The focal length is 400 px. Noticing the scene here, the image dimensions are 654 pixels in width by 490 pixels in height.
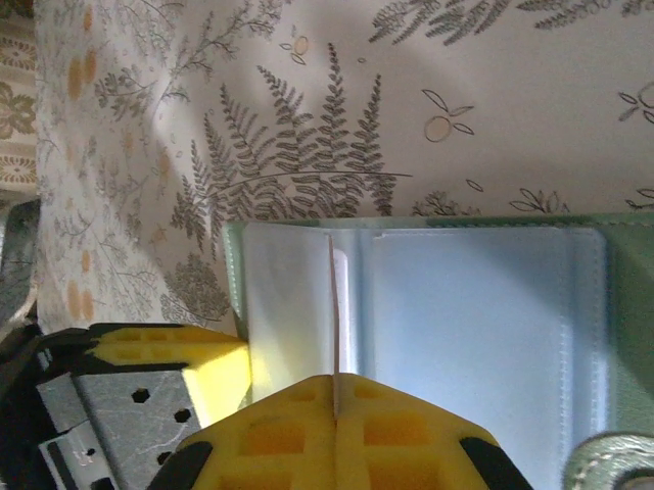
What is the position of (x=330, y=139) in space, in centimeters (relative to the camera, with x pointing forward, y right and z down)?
(15.1, 0.0, -4.0)

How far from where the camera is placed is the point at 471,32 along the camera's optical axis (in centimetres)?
11.3

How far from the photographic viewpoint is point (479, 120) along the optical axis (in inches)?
4.43

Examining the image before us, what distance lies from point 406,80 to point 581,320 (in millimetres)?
86

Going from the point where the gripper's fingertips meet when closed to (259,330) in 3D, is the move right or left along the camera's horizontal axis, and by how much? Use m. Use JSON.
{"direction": "left", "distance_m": 0.032}

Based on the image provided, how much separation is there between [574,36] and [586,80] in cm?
1.2

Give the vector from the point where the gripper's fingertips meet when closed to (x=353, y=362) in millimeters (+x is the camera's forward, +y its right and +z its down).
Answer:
(51, 7, 7)

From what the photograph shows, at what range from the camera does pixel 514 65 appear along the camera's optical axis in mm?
106

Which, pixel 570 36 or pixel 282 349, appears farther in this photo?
pixel 282 349

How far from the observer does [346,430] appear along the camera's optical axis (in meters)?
0.066

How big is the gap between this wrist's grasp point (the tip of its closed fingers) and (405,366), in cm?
4.3

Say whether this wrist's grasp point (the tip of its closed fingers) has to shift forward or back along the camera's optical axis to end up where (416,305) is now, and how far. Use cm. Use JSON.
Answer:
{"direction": "forward", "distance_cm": 3.2}

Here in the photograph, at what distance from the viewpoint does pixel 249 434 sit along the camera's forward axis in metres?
0.068

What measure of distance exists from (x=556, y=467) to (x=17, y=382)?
0.164m

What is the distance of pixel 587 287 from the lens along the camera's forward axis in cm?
9.5

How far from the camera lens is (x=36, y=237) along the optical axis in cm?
15.4

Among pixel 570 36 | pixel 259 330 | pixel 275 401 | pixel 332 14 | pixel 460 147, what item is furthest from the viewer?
pixel 259 330

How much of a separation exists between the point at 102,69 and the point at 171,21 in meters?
0.112

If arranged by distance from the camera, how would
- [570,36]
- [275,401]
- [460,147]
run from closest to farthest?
[275,401] → [570,36] → [460,147]

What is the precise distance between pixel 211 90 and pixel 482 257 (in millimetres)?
163

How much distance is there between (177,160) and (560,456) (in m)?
0.222

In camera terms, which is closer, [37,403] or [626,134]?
[626,134]

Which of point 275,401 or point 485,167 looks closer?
point 275,401

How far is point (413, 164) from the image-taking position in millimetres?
128

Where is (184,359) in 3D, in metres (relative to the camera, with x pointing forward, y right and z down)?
(0.154, -0.057, 0.045)

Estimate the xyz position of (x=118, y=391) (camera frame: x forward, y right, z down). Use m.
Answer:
(0.139, -0.074, 0.052)

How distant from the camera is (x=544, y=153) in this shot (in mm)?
102
